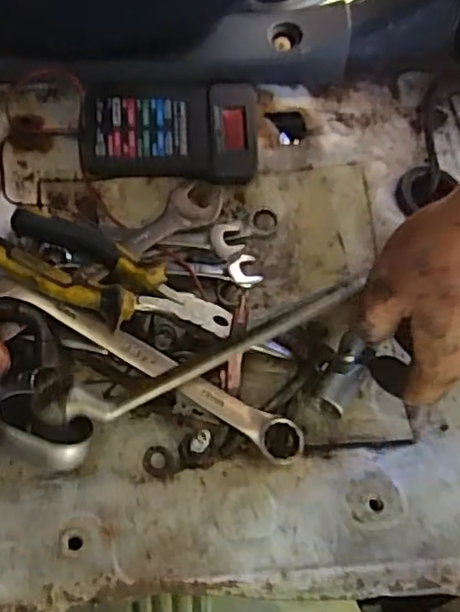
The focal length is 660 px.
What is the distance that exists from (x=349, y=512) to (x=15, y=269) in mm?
241

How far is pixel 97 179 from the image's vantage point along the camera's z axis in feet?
1.513

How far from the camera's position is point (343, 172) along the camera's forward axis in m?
0.494

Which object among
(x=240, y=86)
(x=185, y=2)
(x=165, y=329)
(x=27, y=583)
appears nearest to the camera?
(x=27, y=583)

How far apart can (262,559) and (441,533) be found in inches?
4.22

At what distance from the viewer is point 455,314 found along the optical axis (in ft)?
1.092

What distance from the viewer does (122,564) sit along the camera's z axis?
1.160 ft

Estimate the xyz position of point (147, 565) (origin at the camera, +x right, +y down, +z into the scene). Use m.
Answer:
(-0.046, 0.142, 0.357)

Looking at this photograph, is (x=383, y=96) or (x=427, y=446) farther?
(x=383, y=96)

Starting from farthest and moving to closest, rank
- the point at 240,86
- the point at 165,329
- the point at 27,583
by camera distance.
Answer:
1. the point at 240,86
2. the point at 165,329
3. the point at 27,583

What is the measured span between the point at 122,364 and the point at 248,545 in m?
0.130

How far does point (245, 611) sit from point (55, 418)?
0.756ft

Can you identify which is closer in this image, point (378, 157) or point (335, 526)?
point (335, 526)

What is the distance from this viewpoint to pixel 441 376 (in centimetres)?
36.0

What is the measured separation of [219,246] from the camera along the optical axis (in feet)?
1.497

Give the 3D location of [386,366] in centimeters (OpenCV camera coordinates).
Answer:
(9.5, 3.8, 42.4)

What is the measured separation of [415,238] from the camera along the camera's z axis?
0.336 meters

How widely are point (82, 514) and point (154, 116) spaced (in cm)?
26.9

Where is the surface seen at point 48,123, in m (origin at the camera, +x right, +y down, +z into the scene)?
(-0.129, -0.129, 0.464)

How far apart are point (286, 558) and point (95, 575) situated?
0.107m

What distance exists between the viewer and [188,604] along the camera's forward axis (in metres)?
0.465

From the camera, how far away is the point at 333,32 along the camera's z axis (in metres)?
0.488

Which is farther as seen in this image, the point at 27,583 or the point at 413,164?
the point at 413,164
